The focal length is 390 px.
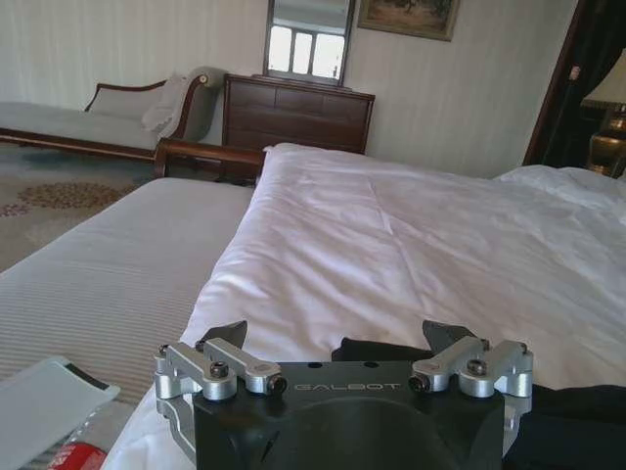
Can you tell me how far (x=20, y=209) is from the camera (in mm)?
2159

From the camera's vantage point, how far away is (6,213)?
2.080m

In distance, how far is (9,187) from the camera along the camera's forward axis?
7.991 feet

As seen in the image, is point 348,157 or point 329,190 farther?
point 348,157

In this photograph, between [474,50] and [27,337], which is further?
[474,50]

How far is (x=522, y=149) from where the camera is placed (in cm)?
353.9

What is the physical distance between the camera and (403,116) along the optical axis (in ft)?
11.278

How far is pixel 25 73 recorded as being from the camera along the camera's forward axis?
3287 millimetres

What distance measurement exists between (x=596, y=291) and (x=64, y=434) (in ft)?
2.818

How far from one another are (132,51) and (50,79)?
2.552ft

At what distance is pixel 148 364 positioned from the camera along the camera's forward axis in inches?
23.58

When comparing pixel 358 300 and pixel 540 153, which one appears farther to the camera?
pixel 540 153

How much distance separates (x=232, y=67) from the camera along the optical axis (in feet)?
10.782

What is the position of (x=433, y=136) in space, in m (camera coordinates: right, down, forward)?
(1.078, -0.947, 3.501)

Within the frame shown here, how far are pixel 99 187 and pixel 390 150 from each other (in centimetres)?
241.2

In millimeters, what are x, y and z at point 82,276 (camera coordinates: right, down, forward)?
(-486, 75, 800)

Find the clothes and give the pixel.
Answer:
[578,422]

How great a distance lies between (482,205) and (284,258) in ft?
2.477
